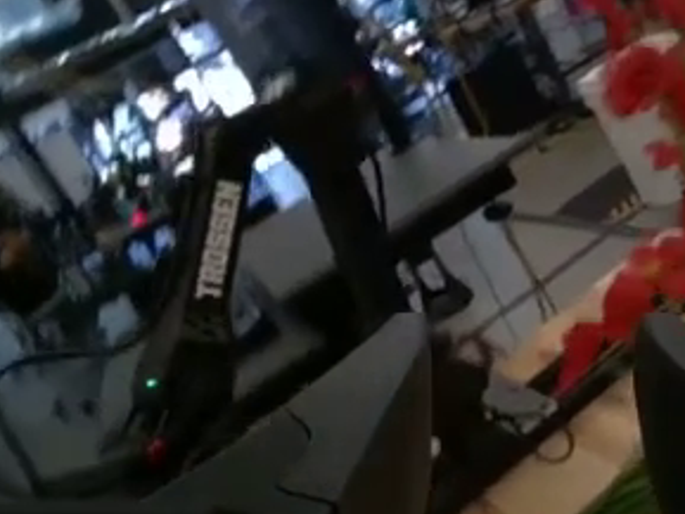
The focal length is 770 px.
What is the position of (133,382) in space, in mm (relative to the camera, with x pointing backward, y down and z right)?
(-580, 88, -143)

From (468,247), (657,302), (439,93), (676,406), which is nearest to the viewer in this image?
(676,406)

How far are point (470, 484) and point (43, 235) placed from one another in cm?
433.7

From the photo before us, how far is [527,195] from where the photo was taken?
12.772 feet

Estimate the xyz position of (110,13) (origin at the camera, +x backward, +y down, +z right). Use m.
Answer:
(-5.253, -1.611, -1.493)

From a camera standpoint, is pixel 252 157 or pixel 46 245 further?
pixel 46 245

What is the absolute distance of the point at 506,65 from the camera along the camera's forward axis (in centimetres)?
488.7

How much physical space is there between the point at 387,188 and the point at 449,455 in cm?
67.6

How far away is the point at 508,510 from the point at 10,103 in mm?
5169

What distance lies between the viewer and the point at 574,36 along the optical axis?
487.4cm

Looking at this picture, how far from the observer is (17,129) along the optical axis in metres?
5.104

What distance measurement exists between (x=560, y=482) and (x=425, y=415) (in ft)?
2.034

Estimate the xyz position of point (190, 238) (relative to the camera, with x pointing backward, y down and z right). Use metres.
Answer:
(-0.606, -0.015, -0.110)

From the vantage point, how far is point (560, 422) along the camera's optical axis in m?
0.725

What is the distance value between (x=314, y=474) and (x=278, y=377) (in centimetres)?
102.4

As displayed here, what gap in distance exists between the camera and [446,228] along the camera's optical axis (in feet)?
3.711

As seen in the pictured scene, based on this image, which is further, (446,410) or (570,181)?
(570,181)

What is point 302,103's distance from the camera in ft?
2.057

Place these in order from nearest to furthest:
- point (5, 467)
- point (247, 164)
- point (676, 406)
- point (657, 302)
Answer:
1. point (676, 406)
2. point (657, 302)
3. point (247, 164)
4. point (5, 467)

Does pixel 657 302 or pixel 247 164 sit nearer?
pixel 657 302

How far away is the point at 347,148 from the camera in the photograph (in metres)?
0.651

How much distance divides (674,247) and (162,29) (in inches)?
201.25

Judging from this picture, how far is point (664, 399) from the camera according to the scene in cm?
8.7
